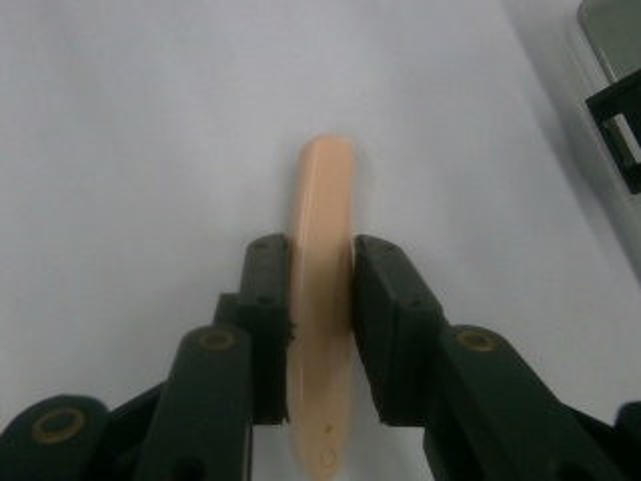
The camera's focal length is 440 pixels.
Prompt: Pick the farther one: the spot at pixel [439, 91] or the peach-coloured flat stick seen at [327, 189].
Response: The spot at pixel [439, 91].

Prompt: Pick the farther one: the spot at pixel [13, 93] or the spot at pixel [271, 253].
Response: The spot at pixel [13, 93].

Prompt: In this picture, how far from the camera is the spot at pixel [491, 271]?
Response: 4.7 inches.

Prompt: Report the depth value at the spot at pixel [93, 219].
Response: 4.4 inches.

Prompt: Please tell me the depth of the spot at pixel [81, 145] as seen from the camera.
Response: 4.4 inches.

